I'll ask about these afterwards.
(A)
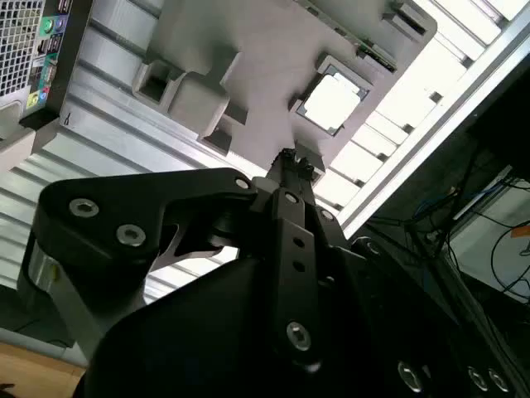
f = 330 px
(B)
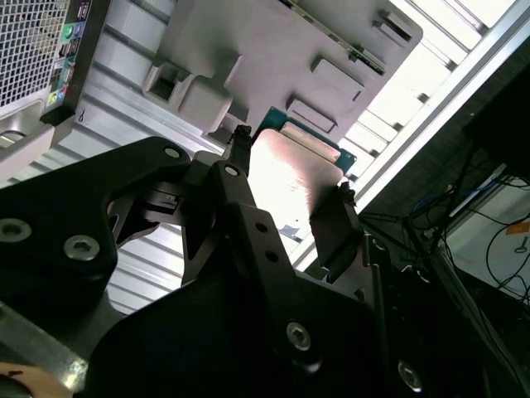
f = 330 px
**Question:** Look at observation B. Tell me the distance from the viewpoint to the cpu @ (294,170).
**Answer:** 5.6 inches

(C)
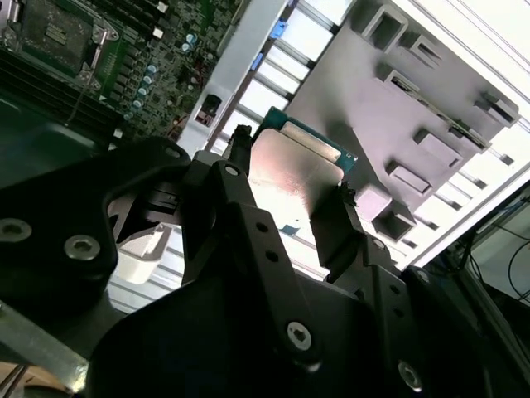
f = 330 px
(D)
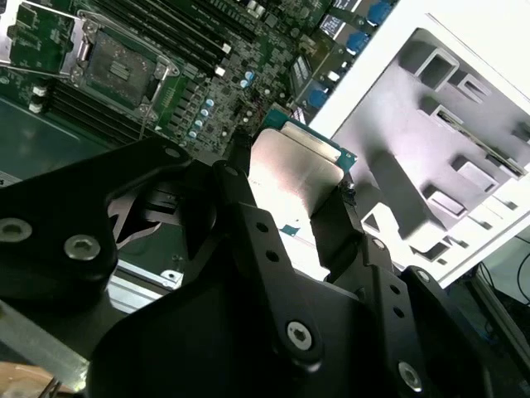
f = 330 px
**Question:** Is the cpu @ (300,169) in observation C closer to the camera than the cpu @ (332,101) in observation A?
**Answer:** yes

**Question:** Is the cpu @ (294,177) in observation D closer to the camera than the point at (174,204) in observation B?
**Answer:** no

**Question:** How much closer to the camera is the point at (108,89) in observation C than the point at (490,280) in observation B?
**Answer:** 44.7 inches

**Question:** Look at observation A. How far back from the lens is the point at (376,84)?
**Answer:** 12.5 inches

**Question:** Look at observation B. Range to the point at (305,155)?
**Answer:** 5.5 inches

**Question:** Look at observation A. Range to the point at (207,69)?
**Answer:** 12.4 inches

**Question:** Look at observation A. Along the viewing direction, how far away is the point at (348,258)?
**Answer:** 3.8 inches

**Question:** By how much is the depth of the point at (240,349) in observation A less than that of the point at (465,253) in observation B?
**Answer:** 52.3 inches

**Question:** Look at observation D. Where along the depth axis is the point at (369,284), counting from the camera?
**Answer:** 3.7 inches

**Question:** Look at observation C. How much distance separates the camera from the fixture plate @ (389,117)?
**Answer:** 14.3 inches

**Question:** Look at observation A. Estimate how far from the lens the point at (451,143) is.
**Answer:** 49.2 inches

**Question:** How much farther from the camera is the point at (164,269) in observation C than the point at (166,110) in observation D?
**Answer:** 6.3 inches

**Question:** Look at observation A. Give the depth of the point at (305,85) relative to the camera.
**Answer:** 12.6 inches

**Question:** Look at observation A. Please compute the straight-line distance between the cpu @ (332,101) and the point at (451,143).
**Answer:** 45.2 inches

